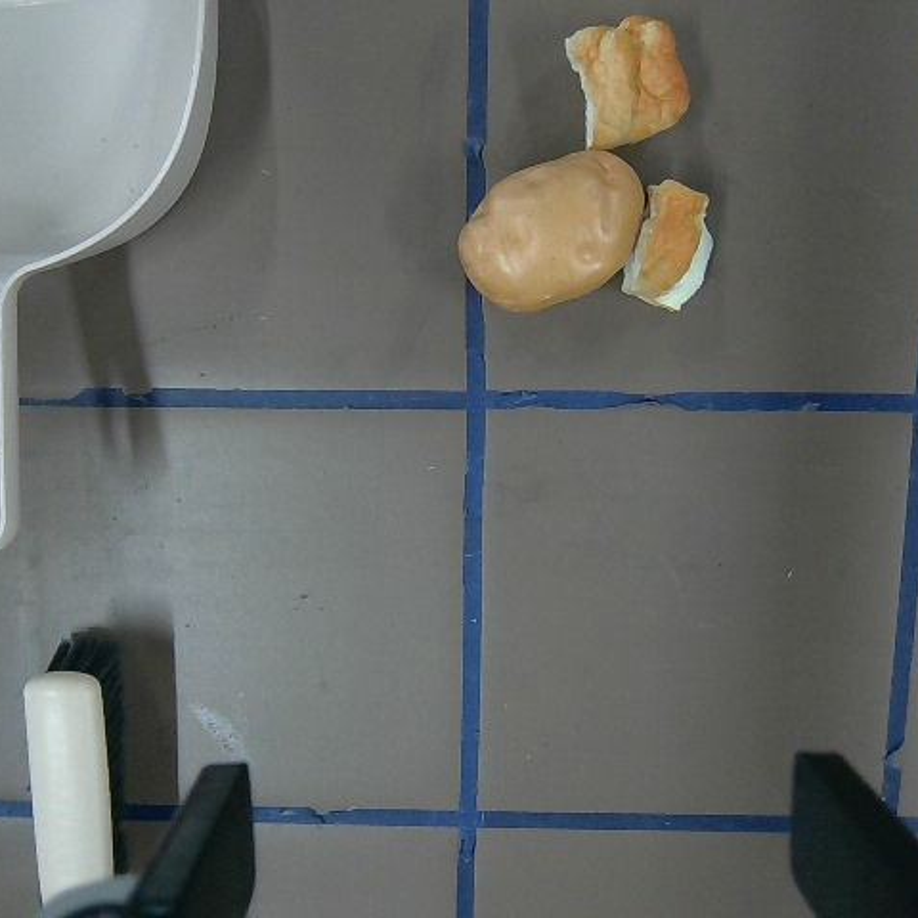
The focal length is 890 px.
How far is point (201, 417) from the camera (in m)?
0.481
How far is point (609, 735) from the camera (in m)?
0.499
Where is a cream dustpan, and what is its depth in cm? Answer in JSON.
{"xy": [18, 134], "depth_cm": 46.3}
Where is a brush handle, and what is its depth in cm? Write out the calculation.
Location: (65, 721)
Endpoints: (31, 788), (107, 782)
Size in pixels = √((107 − 31)² + (788 − 782)²) = 76 px
Actual size ≈ 3.8 cm
Depth = focal length × actual size ÷ size in pixels = 890 × 3.8 ÷ 76 = 44.5 cm
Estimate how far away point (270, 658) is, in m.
0.498
